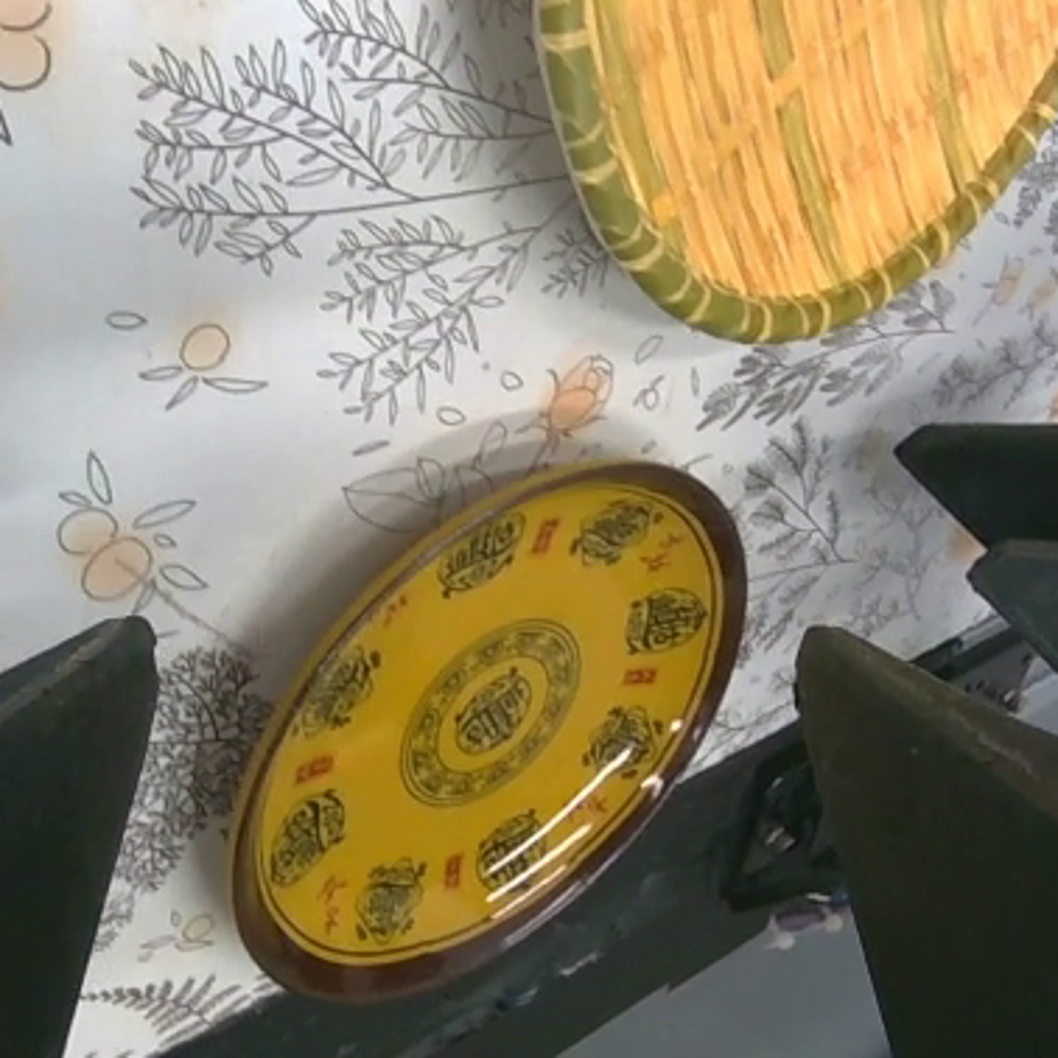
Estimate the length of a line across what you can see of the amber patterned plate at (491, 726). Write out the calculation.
Physical size: about 14.6 cm
Edge pixels: (258, 956), (715, 499)
Size in pixels = sqrt((715 - 258)^2 + (956 - 499)^2) = 646 px
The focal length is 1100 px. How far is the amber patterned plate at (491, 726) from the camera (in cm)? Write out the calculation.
Depth = focal length * physical size / size in pixels = 1100 * 14.6 / 646 = 24.9 cm
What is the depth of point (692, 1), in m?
0.193
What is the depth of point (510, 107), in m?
0.194
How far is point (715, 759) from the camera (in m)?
0.371
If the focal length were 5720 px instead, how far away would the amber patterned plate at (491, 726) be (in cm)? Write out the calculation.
Depth = focal length * physical size / size in pixels = 5720 * 14.6 / 646 = 129.3 cm
